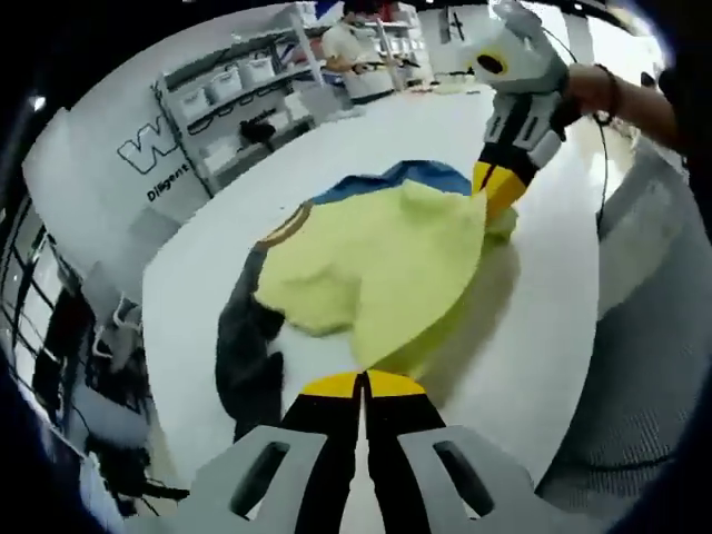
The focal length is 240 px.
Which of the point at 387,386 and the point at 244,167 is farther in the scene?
the point at 244,167

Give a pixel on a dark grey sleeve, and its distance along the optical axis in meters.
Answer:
(247,339), 0.274 meters

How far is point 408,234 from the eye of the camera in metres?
0.316

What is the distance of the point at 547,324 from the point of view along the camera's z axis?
0.180 meters

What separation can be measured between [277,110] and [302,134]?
45.9cm

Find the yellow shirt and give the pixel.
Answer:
(378,273)

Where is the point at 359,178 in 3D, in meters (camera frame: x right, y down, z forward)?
(-0.003, -0.177, 0.452)

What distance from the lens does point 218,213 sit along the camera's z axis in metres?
0.671

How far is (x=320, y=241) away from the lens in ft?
1.209

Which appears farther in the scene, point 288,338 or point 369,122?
point 369,122

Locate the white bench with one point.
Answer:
(534, 334)

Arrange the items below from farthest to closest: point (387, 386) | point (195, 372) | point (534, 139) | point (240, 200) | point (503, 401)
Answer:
point (240, 200), point (195, 372), point (503, 401), point (534, 139), point (387, 386)

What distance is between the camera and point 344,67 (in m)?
1.124

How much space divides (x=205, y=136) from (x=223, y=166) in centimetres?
73.4

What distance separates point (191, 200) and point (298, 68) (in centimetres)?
175.8

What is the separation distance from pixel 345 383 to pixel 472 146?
57.0 cm

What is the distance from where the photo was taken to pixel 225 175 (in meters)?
1.908

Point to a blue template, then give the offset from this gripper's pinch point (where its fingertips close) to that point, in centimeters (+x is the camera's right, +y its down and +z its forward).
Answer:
(417,175), offset (11.1, -22.6, 29.7)

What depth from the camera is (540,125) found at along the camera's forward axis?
11.5 centimetres

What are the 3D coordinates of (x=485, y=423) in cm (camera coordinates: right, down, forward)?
(10.6, 13.3, 14.8)

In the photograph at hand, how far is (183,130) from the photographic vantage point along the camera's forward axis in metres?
1.219
